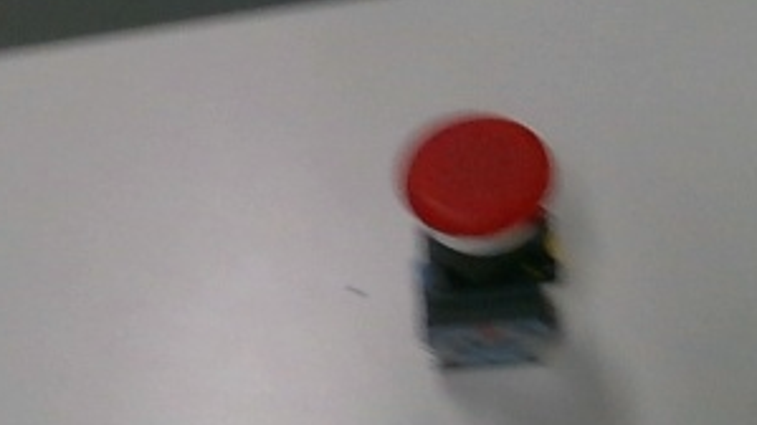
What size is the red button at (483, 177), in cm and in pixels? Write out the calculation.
Physical size ≈ 3.9 cm
Edges: (403, 177), (550, 177)
Size in the image = 550 - 403 = 147 px
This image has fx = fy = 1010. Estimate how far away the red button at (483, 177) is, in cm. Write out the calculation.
Depth = focal length · physical size / size in the image = 1010 · 3.9 / 147 = 26.8 cm
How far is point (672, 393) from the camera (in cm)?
30.2
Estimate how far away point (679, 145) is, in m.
0.360
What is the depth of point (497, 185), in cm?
27.0
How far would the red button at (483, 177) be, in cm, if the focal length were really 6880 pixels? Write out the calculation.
Depth = focal length · physical size / size in the image = 6880 · 3.9 / 147 = 182.5 cm
